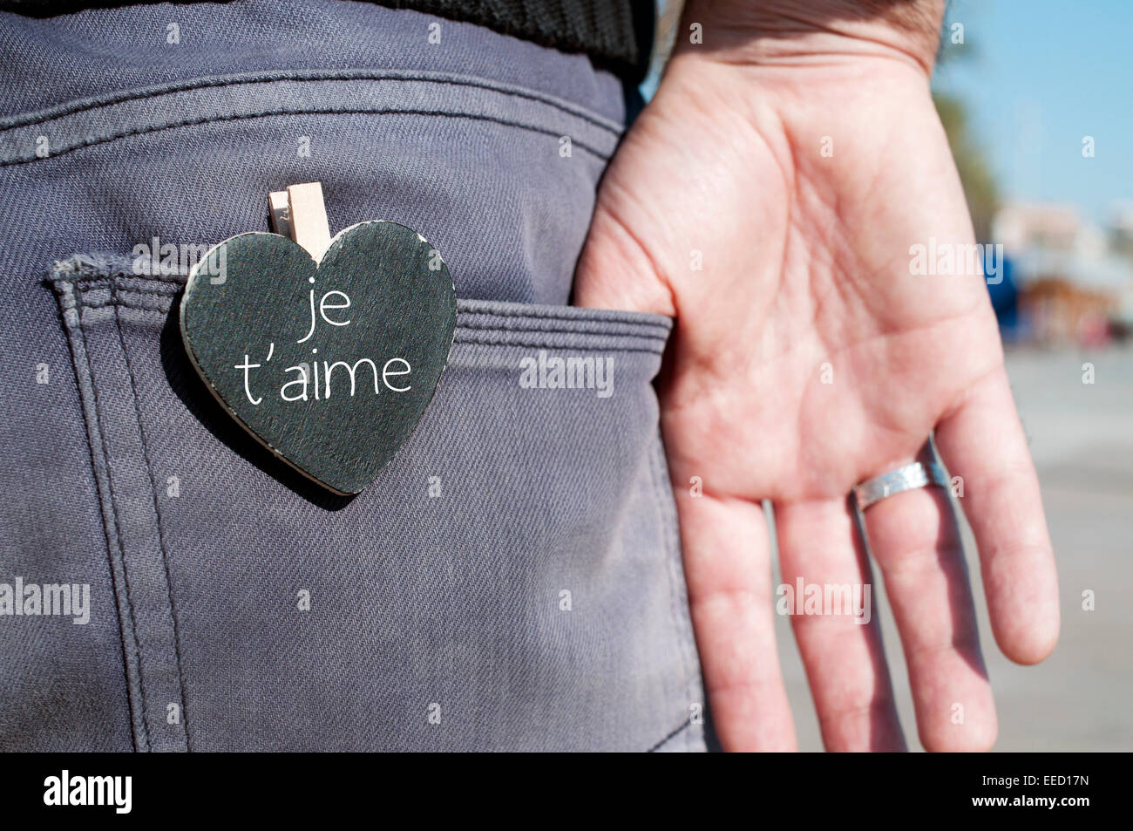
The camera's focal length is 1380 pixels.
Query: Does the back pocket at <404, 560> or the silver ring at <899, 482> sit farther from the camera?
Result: the silver ring
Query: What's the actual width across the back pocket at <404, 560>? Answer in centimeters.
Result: 12.7 centimeters
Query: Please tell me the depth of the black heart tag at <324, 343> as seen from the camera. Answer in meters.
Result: 0.297 meters
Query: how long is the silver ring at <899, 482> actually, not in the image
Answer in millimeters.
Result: 25 millimeters
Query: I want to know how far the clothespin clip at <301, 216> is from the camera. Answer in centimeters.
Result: 29.2 centimeters
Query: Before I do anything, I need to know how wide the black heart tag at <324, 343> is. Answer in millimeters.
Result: 57 millimeters
